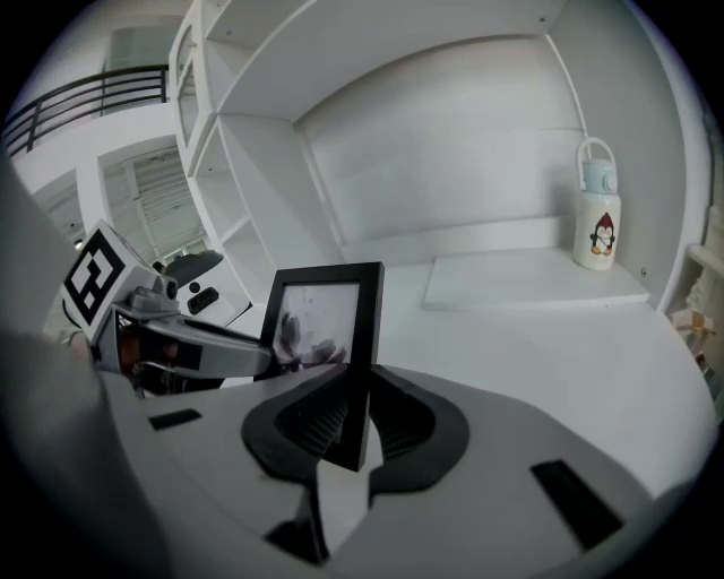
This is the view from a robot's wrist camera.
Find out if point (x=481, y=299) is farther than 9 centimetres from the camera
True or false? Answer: True
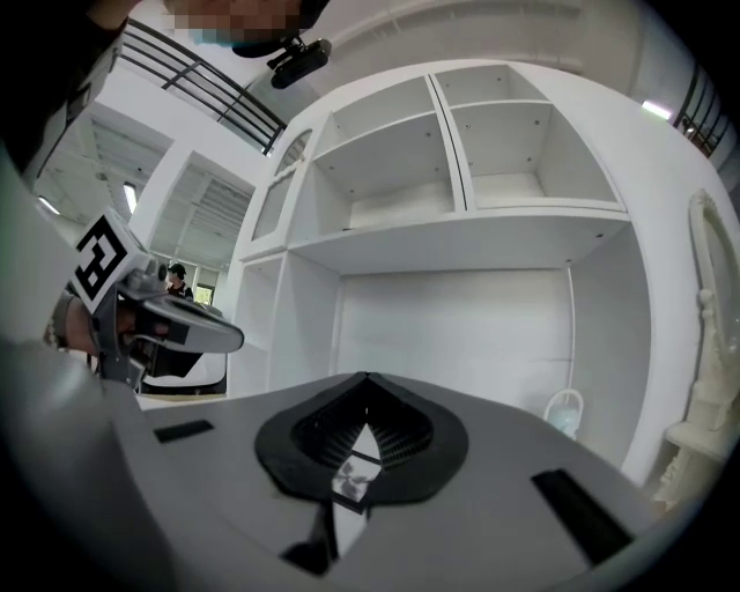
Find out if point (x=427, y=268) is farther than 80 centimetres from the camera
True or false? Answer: False
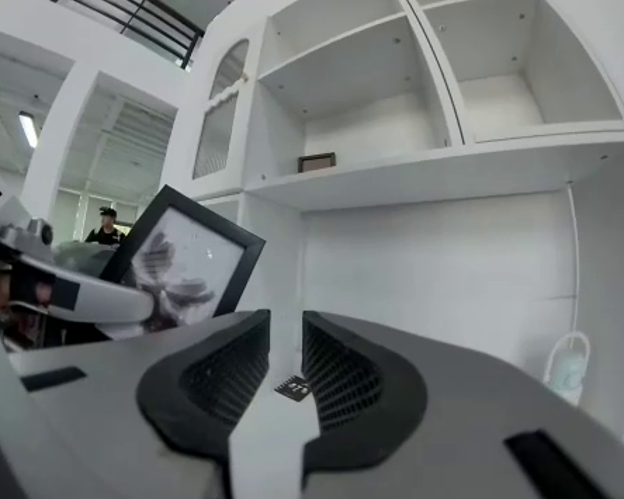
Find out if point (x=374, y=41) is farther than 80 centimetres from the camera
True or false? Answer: False
